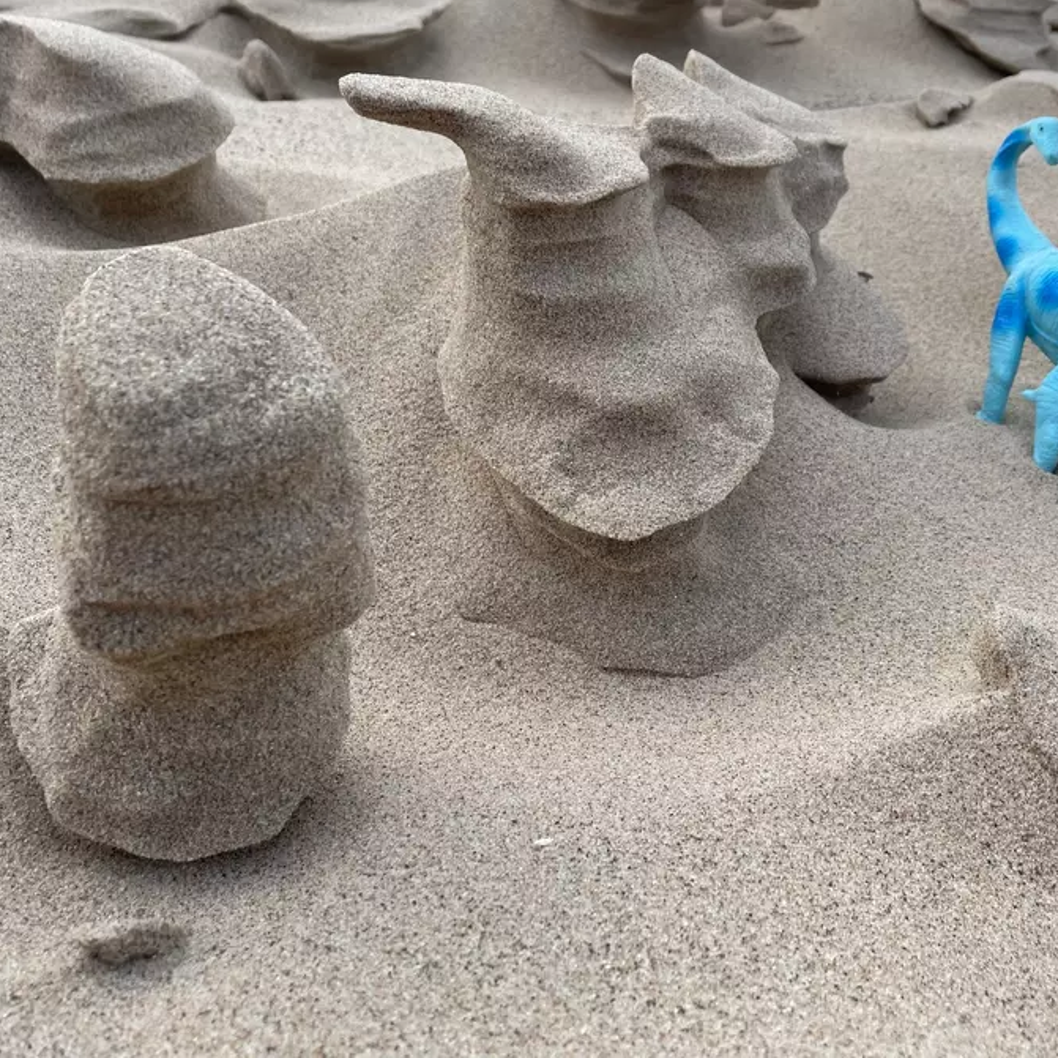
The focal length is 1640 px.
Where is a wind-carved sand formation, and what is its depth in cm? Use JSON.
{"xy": [639, 328], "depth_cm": 41.2}
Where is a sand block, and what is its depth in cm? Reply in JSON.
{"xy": [194, 565], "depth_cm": 29.3}
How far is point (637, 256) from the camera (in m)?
0.416
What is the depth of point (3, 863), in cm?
32.0
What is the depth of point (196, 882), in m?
0.322
